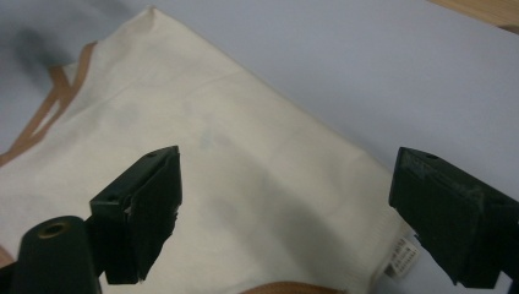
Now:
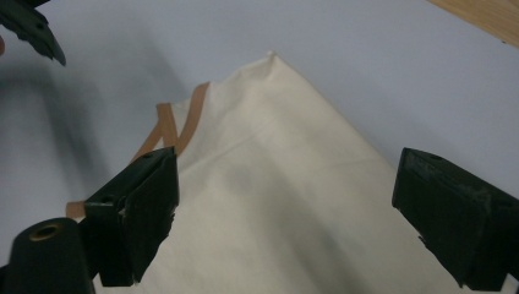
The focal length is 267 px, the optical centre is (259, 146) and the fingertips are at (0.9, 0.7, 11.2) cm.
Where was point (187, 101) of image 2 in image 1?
[76, 59]
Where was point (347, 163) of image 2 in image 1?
[217, 80]
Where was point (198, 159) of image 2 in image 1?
[89, 104]
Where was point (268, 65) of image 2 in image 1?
[149, 18]
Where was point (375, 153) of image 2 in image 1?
[240, 68]
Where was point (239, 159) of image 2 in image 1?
[127, 98]
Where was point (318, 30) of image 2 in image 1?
out of view
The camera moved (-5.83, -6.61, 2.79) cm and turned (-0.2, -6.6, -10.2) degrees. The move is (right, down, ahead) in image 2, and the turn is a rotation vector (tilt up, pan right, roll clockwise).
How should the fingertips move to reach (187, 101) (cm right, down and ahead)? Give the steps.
Match in image 1: (76, 59)
Lens distortion: small
Corrected for the turn = (76, 59) rotated by (0.2, 6.6, 10.2) degrees = (134, 37)
Shift in y = 37 - 101 = -64 px
Pixels from centre = 37 - 146 = -109 px
Depth = (focal length · move down - pixels from centre · move ahead) / shift = (267 · (-6.61) - (-109) · 2.79) / (-64) = (-1764.87 - (-304.11)) / (-64) = -1460.76 / (-64) = 22.8 cm
Right of the camera = (x - centre x) · depth / focal length = (187 - 259) · 22.8 / 267 = -6.1 cm
Down from the camera = (y - centre y) · depth / focal length = (101 - 146) · 22.8 / 267 = -3.8 cm
From the fingertips = (right, down, depth) - fingertips = (-6.1, -3.8, 22.8) - (0.9, 0.7, 11.2) = (-7.0, -4.5, 11.6) cm
Would the fingertips close on that exact spot? no
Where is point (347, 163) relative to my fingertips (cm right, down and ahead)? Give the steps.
Match in image 1: (217, 80)
Lens distortion: small
Corrected for the turn = (217, 80) rotated by (0.2, 6.6, 10.2) degrees = (260, 76)
Shift in x = 260 - 347 = -87 px
Pixels from centre = 260 - 259 = 1 px
Depth = (focal length · move right - pixels from centre · move ahead) / shift = (267 · (-5.83) - 1 · 2.79) / (-87) = (-1556.61 - 2.79) / (-87) = -1559.4 / (-87) = 17.9 cm
Right of the camera = (x - centre x) · depth / focal length = (347 - 259) · 17.9 / 267 = 5.9 cm
Down from the camera = (y - centre y) · depth / focal length = (163 - 146) · 17.9 / 267 = 1.1 cm
From the fingertips = (right, down, depth) - fingertips = (5.9, 1.1, 17.9) - (0.9, 0.7, 11.2) = (5.0, 0.4, 6.7) cm
Would the fingertips close on that exact spot? no
